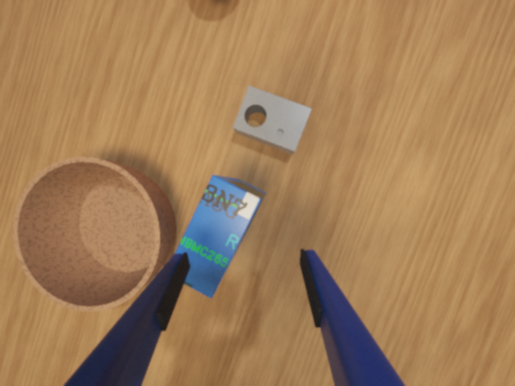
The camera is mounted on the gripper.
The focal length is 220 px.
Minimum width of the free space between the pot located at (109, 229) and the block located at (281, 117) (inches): 4.0
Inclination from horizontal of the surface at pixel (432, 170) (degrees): 0
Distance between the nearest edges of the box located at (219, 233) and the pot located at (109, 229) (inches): 1.2
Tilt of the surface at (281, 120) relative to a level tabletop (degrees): 0
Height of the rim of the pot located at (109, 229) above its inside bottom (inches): 2.3
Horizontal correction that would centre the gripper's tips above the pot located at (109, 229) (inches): 6.6
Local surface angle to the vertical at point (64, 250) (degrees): 15
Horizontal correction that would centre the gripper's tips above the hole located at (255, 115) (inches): 4.4
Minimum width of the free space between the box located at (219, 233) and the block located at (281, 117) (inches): 1.9
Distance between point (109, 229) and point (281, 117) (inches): 9.7
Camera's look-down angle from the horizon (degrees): 85
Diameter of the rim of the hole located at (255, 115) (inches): 0.9
